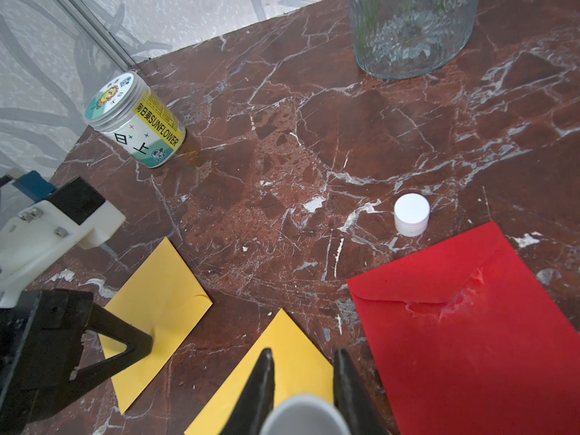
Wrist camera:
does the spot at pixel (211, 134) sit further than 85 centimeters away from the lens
No.
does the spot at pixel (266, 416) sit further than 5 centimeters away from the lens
Yes.
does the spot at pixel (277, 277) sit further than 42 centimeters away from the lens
No.
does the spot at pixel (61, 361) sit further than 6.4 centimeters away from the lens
Yes.
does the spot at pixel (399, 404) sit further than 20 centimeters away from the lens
No.
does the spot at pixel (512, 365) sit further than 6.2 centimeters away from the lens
Yes.
